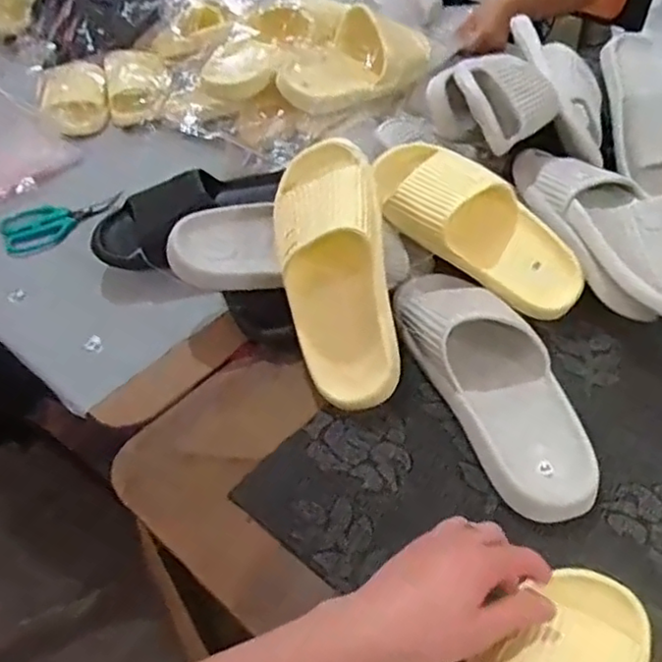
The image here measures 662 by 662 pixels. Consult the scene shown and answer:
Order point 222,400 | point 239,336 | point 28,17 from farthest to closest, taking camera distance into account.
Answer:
point 28,17 → point 239,336 → point 222,400

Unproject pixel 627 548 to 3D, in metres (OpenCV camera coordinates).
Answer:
(0.233, 0.171, 0.524)

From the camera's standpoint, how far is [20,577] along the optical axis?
1236 millimetres

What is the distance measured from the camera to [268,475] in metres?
0.58

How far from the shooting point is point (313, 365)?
24.27 inches

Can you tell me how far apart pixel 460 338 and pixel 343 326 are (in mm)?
113

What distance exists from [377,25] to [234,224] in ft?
1.22

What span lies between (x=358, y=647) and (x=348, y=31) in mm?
735

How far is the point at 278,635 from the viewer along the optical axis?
40.8 centimetres

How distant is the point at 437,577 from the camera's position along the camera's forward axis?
1.358ft

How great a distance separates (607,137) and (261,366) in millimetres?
545

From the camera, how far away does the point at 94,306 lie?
965mm

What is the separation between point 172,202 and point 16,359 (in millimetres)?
463

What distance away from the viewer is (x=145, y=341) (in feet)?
3.56

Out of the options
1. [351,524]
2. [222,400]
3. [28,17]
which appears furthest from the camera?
[28,17]

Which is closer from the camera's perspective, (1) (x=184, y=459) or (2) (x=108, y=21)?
(1) (x=184, y=459)

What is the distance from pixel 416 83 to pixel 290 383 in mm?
474

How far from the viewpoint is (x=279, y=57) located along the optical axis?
80.9 centimetres

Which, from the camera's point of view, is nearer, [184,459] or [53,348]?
[184,459]

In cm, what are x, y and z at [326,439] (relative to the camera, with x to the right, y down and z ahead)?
(-0.4, 9.7, 59.7)

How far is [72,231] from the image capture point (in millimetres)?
814

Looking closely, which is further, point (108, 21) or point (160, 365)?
point (108, 21)

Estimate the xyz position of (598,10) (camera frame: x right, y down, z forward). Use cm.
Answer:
(62.0, -74.3, 154.3)
